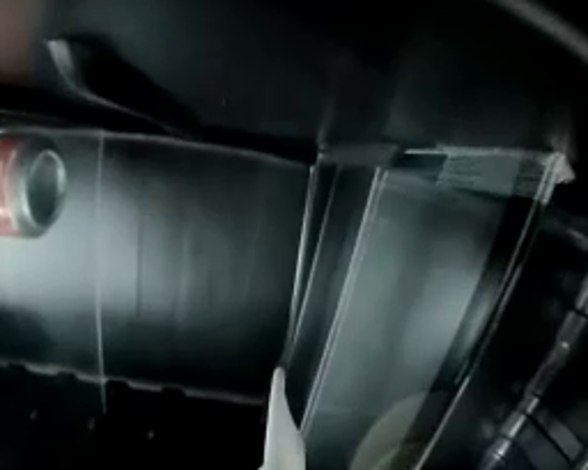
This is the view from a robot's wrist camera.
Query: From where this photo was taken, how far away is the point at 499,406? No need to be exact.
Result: 25 centimeters
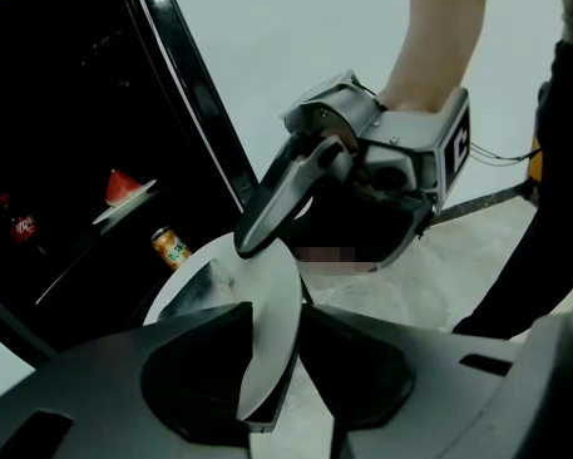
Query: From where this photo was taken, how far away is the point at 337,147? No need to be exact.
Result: 12 centimeters
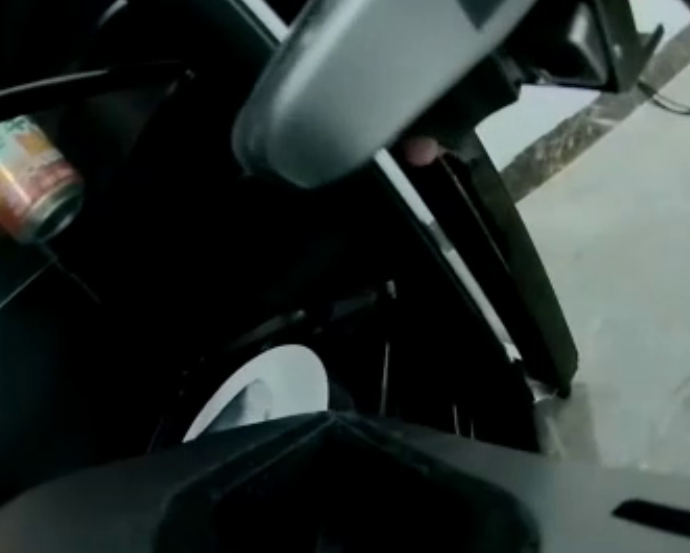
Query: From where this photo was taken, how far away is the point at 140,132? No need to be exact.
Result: 17 centimeters
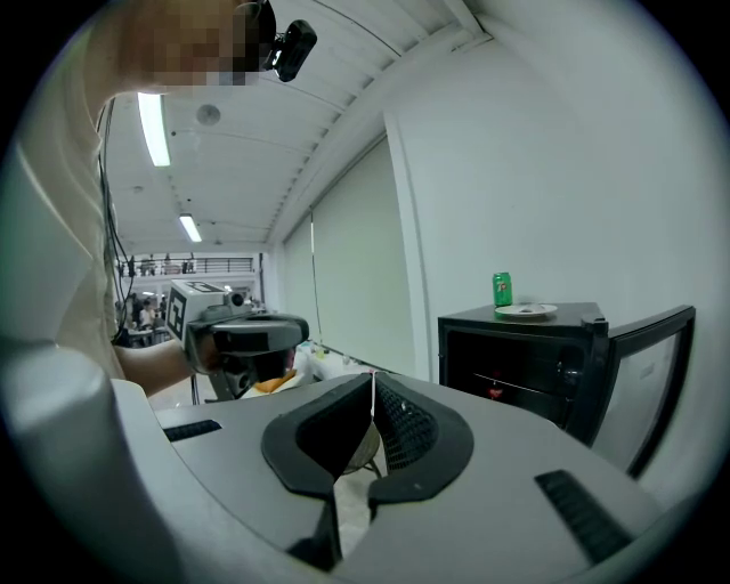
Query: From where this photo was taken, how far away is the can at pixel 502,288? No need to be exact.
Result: 49 centimeters
